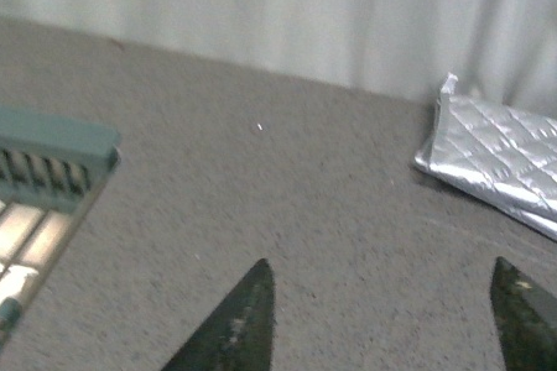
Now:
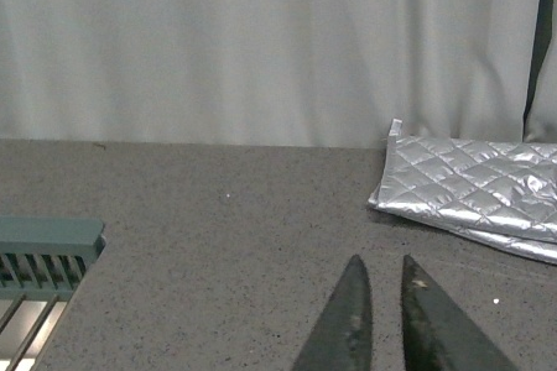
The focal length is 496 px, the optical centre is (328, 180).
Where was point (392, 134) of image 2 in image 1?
[445, 90]
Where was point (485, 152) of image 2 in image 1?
[543, 129]
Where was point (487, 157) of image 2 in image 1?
[544, 135]
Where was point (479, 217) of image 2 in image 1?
[538, 199]
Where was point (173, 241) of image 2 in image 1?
[198, 168]
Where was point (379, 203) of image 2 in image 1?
[430, 165]
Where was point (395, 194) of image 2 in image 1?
[449, 159]
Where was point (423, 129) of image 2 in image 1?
[475, 90]
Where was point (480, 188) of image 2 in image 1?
[539, 168]
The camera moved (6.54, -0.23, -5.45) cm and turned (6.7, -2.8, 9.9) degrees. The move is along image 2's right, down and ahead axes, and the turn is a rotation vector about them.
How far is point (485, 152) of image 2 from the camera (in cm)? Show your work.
Match in image 1: (543, 129)
Lens distortion: small
Without the rotation = (543, 129) rotated by (-6.7, 2.8, -9.9) degrees = (563, 148)
Parallax in x = 563 - 485 = 78 px
Pixels from centre = 563 - 328 = 235 px
Depth = (focal length * move right - pixels from centre * move ahead) / parallax = (496 * 6.54 - 235 * (-5.45)) / 78 = (3243.84 - (-1280.75)) / 78 = 4524.59 / 78 = 58.0 cm
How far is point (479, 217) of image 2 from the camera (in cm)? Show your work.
Match in image 1: (538, 199)
Lens distortion: small
Without the rotation = (538, 199) rotated by (-6.7, 2.8, -9.9) degrees = (574, 219)
Parallax in x = 574 - 479 = 95 px
Pixels from centre = 574 - 328 = 246 px
Depth = (focal length * move right - pixels from centre * move ahead) / parallax = (496 * 6.54 - 246 * (-5.45)) / 95 = (3243.84 - (-1340.7)) / 95 = 4584.54 / 95 = 48.3 cm
